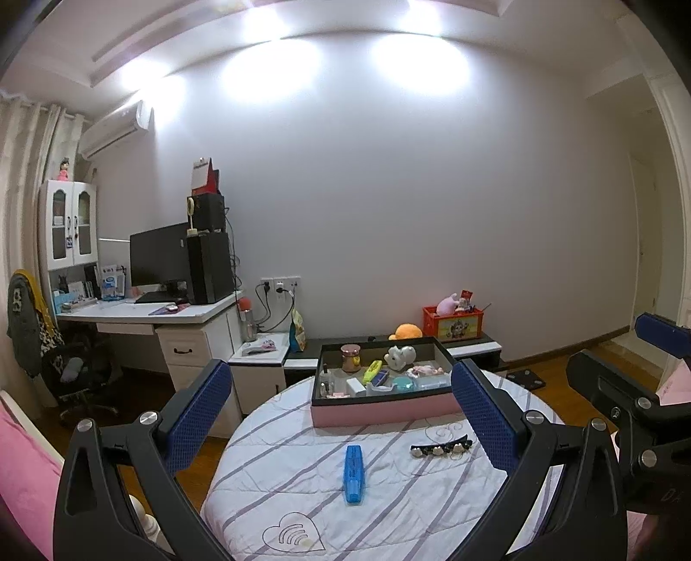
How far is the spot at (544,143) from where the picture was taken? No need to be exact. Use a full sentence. The range from the camera to the spot at (544,143) is 1.3 metres.
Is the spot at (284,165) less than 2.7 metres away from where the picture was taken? Yep.
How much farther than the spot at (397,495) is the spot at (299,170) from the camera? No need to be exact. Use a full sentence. Along the viewing axis, the spot at (299,170) lies beyond the spot at (397,495) by 1.2 metres.
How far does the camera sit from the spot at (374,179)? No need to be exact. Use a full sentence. From the viewpoint of this photo, the spot at (374,179) is 1.4 metres away.
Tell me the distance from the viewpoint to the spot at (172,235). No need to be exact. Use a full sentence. Measured from the camera, the spot at (172,235) is 1.4 metres away.
